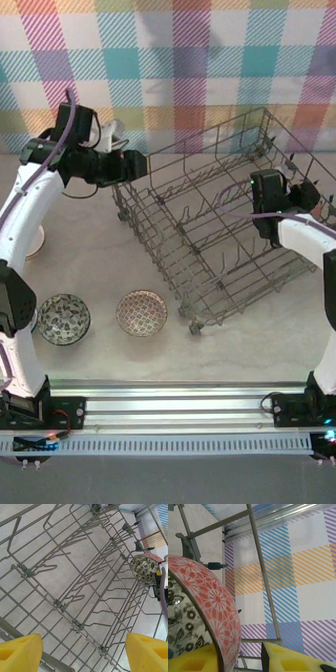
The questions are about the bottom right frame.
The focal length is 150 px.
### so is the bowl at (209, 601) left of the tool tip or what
Yes.

